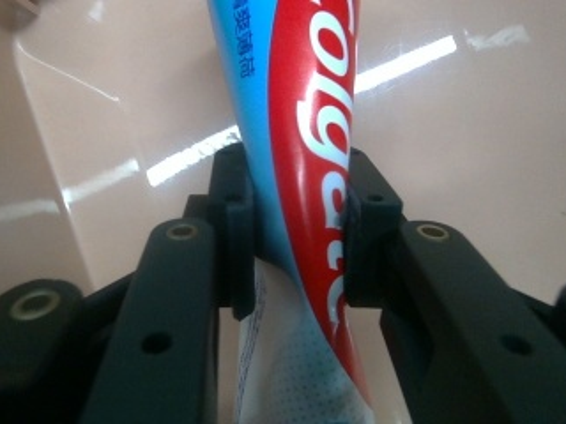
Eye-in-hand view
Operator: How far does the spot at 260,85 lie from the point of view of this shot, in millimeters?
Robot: 83 millimeters
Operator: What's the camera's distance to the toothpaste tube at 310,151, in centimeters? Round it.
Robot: 8 centimeters
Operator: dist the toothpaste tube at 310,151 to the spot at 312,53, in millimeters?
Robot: 21 millimeters
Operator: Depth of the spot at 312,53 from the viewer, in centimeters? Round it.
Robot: 8 centimeters
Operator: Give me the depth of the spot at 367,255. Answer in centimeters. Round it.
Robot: 9 centimeters
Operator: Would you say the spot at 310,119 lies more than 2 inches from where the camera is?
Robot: Yes
